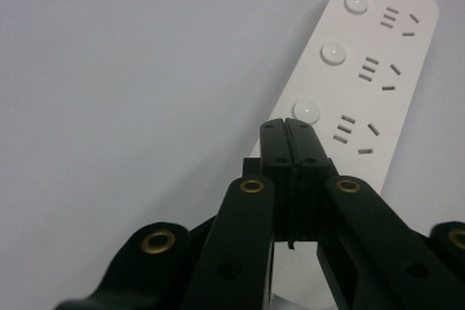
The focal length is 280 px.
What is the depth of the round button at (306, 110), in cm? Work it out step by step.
Actual size ≈ 1.6 cm
Opposite edges: (293, 106), (320, 115)
Size in the image = √((320 − 293)² + (115 − 106)²) = 28 px
Depth = focal length × actual size / size in the image = 280 × 1.6 / 28 = 16.0 cm
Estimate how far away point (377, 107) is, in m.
0.16
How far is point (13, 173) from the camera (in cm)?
16.8
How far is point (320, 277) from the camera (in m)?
0.13
